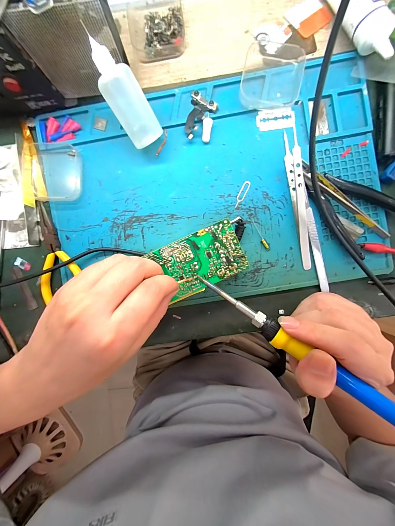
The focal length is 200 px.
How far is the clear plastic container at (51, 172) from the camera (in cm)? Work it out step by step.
Opposite edges: (21, 172), (82, 172)
Real span ~ 7.2 cm
Span in pixels = 82 - 21 = 61 px
Depth = focal length * real span / span in pixels = 200 * 7.2 / 61 = 23.6 cm
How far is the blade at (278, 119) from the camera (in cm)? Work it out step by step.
Opposite edges: (255, 121), (294, 117)
Real span ~ 4.5 cm
Span in pixels = sqrt((294 - 255)**2 + (121 - 117)**2) = 39 px
Depth = focal length * real span / span in pixels = 200 * 4.5 / 39 = 23.1 cm
